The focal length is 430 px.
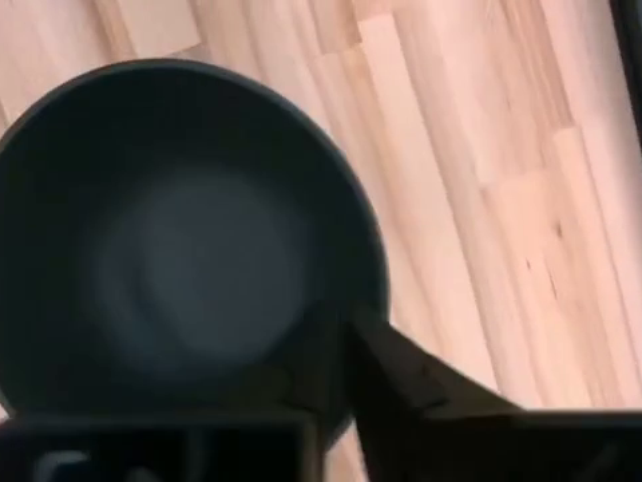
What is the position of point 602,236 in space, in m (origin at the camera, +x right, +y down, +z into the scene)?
(0.192, -0.003, 0.303)

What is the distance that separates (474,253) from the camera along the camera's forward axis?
29.7cm

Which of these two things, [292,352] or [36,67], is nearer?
[292,352]

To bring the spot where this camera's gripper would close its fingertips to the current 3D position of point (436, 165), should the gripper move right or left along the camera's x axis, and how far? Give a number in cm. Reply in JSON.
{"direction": "right", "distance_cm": 7.1}

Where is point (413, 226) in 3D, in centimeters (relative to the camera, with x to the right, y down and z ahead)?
(6.1, -0.9, 29.2)

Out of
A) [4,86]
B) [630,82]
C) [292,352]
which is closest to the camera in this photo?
[292,352]

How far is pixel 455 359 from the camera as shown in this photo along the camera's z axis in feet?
0.998

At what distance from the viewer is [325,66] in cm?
27.8

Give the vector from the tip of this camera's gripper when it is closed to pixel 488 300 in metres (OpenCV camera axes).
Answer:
(0.109, 0.021, 0.192)

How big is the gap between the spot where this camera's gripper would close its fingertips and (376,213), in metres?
0.187

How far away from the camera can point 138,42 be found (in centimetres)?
26.9

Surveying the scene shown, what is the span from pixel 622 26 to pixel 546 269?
0.161m

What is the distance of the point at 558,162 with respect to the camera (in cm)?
29.5

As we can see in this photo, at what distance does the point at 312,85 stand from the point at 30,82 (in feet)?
0.593

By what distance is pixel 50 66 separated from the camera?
0.874ft

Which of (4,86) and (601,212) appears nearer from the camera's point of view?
(4,86)

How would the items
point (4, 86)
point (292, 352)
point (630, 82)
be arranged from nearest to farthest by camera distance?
1. point (292, 352)
2. point (4, 86)
3. point (630, 82)

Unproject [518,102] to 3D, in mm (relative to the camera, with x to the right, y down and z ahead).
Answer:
(129, -91, 289)

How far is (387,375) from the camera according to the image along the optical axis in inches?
2.73

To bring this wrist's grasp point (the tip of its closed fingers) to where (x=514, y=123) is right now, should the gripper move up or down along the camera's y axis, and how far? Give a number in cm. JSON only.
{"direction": "up", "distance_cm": 9.6}

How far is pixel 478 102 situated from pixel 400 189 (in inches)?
2.97

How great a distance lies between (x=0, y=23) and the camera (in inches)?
10.30

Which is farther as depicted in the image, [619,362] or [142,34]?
[619,362]

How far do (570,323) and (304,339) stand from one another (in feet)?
0.949

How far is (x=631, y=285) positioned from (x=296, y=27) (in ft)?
0.942

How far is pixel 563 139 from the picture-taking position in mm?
294
